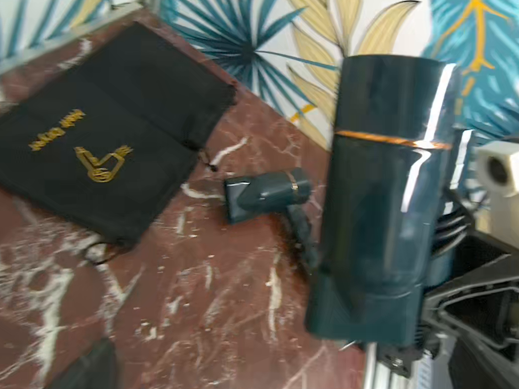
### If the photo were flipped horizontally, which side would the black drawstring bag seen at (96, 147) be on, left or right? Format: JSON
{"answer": "right"}

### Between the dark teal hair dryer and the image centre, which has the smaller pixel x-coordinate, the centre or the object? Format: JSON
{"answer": "the centre"}

